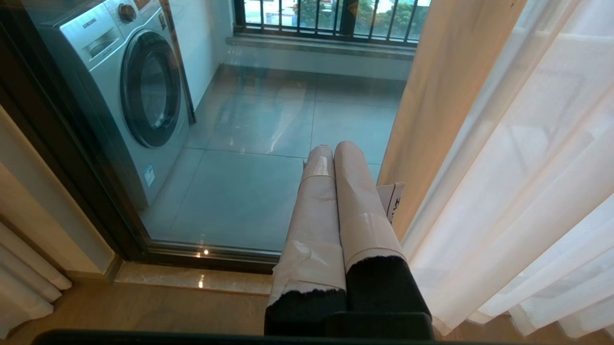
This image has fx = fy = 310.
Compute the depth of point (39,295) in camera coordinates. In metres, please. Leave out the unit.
1.055
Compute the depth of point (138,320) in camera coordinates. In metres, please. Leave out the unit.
1.043
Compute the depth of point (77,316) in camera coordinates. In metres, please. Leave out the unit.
1.068
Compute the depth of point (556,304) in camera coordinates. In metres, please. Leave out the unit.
0.978
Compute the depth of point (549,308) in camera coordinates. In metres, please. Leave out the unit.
1.001
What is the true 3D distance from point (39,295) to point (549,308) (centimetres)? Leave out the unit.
172.2
